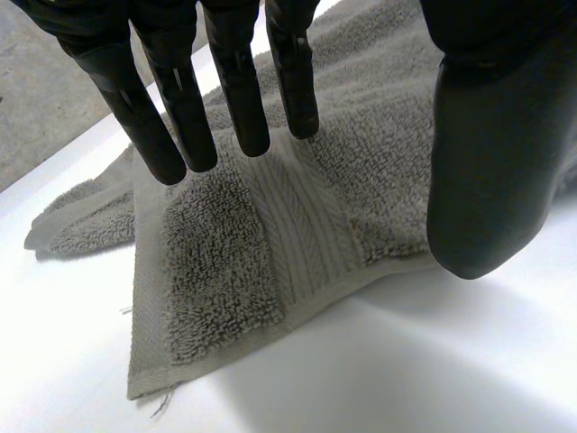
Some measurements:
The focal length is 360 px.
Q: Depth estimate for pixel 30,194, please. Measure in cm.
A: Roughly 45.7 cm from the viewpoint.
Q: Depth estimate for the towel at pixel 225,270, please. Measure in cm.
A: Roughly 16.0 cm from the viewpoint.
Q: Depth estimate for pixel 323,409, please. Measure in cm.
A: Roughly 11.6 cm from the viewpoint.
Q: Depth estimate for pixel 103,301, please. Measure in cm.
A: Roughly 20.3 cm from the viewpoint.
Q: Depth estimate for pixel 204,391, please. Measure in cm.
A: Roughly 13.6 cm from the viewpoint.
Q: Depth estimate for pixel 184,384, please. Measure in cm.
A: Roughly 14.1 cm from the viewpoint.
